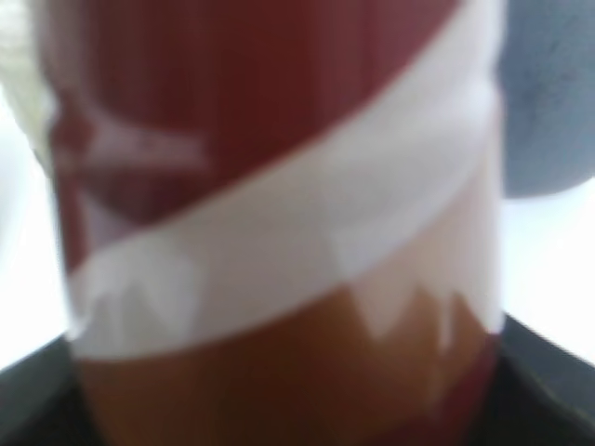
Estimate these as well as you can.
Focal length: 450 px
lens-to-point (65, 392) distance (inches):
2.7
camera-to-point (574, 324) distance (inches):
5.2
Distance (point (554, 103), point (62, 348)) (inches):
5.6
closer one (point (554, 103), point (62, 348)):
point (62, 348)
